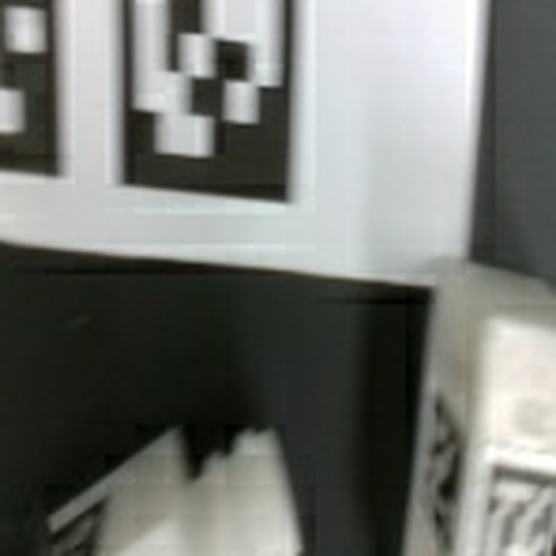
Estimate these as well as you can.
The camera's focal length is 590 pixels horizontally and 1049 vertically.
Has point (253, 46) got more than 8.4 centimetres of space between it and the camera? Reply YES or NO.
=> YES.
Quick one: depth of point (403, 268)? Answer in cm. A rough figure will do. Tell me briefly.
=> Roughly 17 centimetres.
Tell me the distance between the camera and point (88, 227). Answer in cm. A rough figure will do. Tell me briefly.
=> Roughly 16 centimetres from the viewpoint.
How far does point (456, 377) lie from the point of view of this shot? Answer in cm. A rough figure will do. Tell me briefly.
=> The depth is 16 centimetres.
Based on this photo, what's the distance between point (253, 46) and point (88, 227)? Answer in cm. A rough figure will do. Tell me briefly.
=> approx 5 centimetres
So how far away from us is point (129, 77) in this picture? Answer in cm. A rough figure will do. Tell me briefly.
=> Approximately 15 centimetres.
